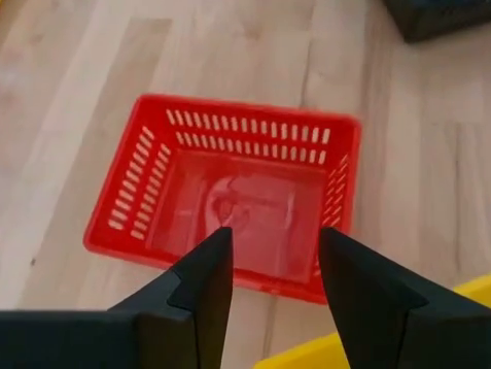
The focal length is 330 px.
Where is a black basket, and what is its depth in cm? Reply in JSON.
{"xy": [429, 18], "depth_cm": 27.3}
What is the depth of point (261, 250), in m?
0.24
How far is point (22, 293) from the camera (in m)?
0.25
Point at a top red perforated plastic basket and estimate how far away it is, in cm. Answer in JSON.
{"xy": [244, 167], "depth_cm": 27.0}
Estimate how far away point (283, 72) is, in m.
0.30
